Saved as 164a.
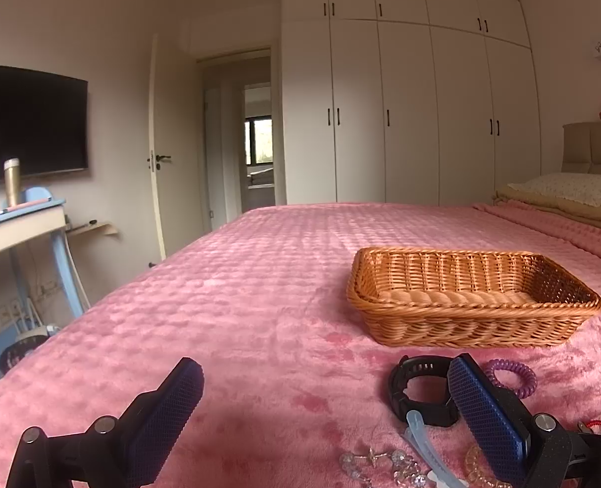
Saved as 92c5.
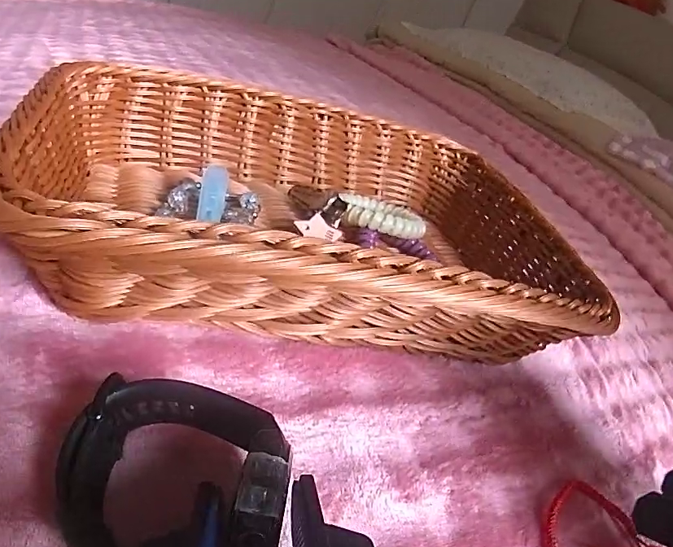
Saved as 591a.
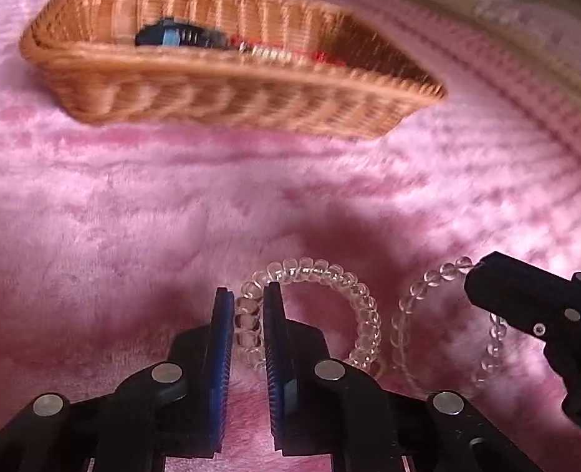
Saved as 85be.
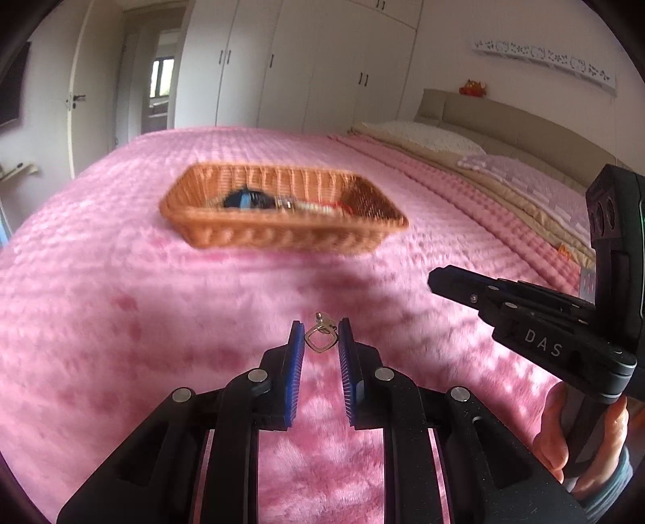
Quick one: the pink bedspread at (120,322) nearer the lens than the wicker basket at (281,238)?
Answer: Yes.
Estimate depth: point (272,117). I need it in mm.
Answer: Roughly 1805 mm.
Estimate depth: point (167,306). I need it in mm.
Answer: Roughly 186 mm.
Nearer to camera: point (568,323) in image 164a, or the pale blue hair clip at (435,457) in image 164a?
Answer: The pale blue hair clip at (435,457) in image 164a.
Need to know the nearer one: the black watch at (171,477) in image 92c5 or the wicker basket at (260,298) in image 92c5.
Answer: The black watch.
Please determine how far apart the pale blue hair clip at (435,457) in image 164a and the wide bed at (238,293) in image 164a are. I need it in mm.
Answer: Roughly 354 mm.
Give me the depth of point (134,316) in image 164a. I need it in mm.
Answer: Roughly 381 mm.
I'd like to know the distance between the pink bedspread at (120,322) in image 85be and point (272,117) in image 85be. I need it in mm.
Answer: Roughly 2128 mm.
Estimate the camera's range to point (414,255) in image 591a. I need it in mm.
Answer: Roughly 207 mm.
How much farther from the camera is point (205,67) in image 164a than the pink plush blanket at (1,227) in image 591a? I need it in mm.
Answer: 2710 mm.
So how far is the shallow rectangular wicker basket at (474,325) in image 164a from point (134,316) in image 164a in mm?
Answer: Roughly 425 mm.
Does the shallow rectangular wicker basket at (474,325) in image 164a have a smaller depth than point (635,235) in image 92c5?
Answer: Yes.
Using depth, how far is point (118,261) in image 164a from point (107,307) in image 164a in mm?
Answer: Roughly 1621 mm.
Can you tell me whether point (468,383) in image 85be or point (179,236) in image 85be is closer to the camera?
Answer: Point (468,383) in image 85be.
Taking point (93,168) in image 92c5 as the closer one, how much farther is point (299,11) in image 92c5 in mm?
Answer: Roughly 1714 mm.
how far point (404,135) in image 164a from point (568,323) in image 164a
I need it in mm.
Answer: Roughly 2061 mm.
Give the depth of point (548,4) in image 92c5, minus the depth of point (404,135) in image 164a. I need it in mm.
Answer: -417 mm.
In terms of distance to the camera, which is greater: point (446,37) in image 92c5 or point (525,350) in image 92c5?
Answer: Point (446,37) in image 92c5.
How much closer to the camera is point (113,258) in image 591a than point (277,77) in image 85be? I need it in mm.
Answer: 1440 mm.
